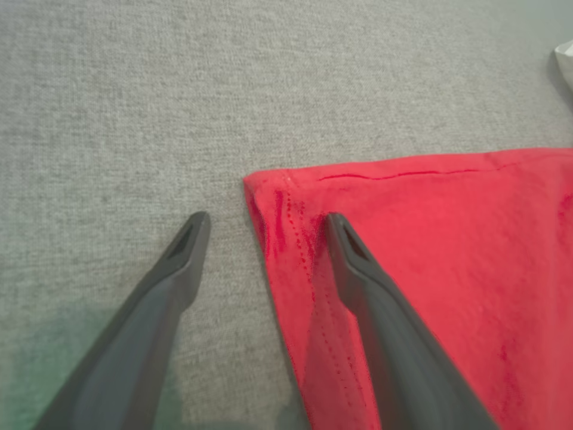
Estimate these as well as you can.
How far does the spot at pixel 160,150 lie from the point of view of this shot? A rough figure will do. I'd estimate 9 centimetres.
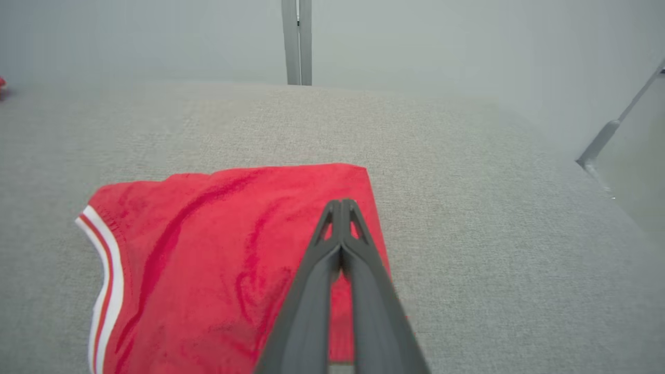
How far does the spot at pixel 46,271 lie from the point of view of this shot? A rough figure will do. I'd estimate 18 centimetres.
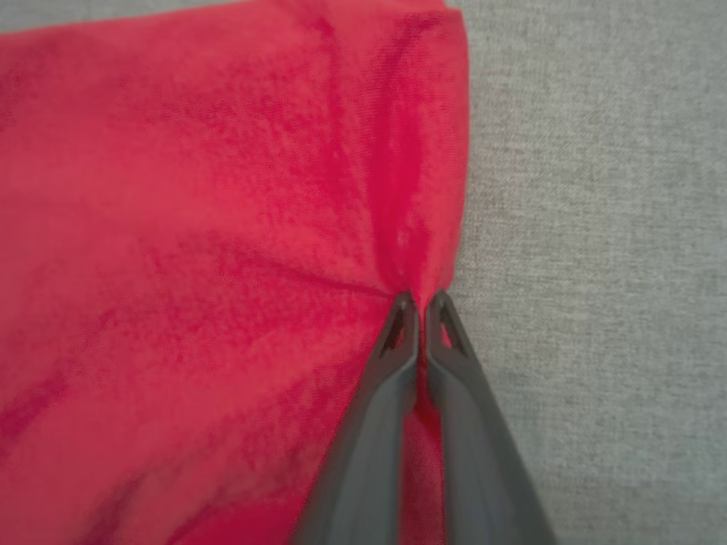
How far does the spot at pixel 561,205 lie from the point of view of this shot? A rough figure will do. I'd estimate 10 centimetres.
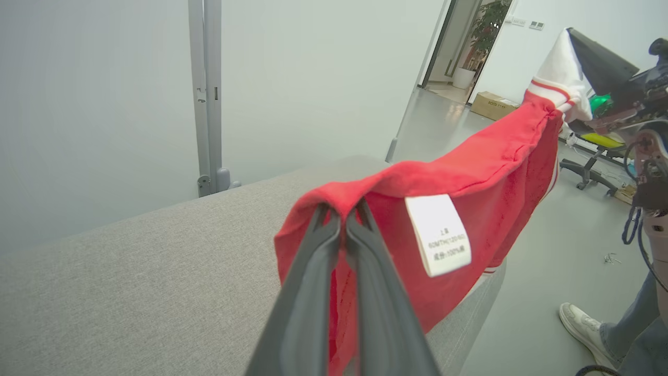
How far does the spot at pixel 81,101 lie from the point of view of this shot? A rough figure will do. I'd estimate 42 centimetres.
